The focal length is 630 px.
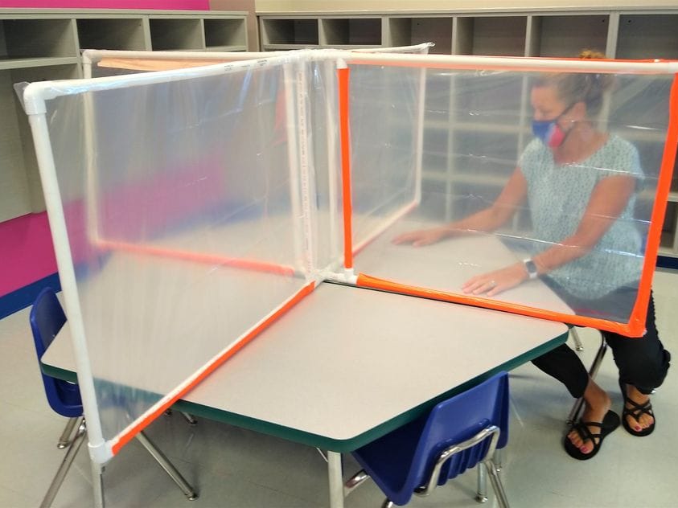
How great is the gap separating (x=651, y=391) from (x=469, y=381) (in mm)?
989

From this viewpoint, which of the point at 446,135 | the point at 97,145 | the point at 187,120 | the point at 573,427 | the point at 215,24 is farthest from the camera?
the point at 215,24

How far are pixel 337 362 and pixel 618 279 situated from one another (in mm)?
709

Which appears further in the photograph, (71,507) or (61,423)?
(61,423)

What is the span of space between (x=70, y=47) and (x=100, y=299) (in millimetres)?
2031

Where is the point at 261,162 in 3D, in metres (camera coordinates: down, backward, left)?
(-0.22, -1.52, 0.19)

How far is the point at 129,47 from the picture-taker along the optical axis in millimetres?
3113

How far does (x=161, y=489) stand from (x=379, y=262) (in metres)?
0.92

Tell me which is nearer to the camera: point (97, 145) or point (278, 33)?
point (97, 145)

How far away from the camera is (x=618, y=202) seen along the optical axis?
4.75 feet

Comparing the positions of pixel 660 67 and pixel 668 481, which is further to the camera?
pixel 668 481

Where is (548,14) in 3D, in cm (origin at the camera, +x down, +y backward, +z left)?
(-122, -318, -107)

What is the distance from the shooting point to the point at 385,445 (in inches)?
59.1

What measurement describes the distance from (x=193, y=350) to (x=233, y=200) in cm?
34

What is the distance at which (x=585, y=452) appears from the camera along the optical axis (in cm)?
192

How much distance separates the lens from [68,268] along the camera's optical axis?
101 cm

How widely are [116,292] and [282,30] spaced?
11.0 ft

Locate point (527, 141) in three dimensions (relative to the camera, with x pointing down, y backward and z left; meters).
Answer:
(-0.28, -1.53, -0.46)

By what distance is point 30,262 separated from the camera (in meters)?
3.18

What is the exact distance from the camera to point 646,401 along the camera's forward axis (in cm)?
205

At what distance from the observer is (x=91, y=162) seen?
3.37 feet

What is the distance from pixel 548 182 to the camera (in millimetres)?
1544

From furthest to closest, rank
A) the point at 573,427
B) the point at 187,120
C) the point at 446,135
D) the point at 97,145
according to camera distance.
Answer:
the point at 573,427, the point at 446,135, the point at 187,120, the point at 97,145
